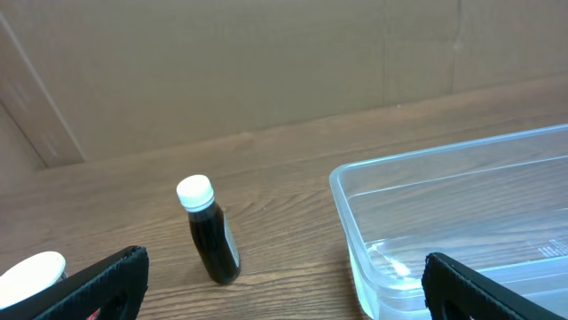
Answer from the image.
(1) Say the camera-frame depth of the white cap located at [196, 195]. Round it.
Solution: The depth is 10 in.
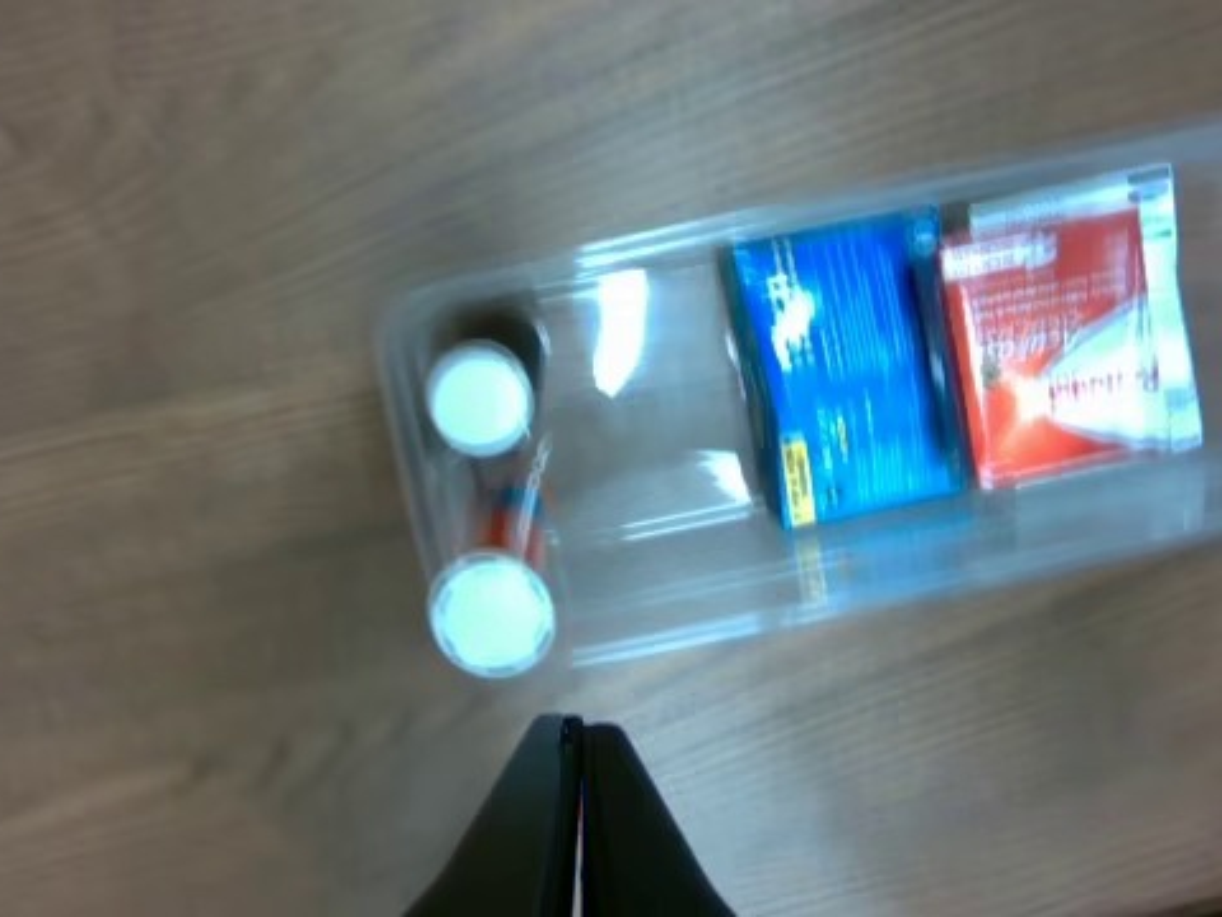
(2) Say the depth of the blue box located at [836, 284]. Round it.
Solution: The depth is 12 in.
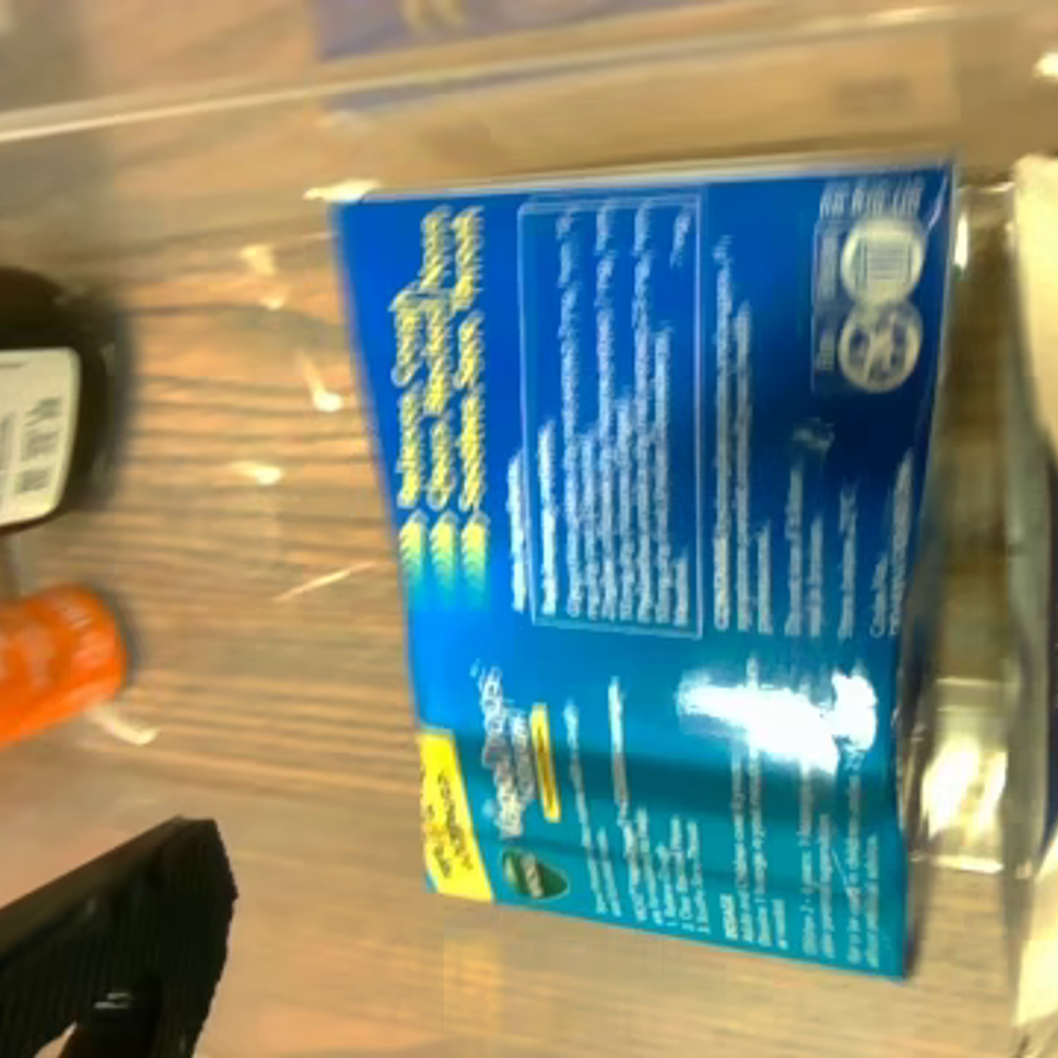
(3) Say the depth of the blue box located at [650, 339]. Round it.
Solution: The depth is 5 in.
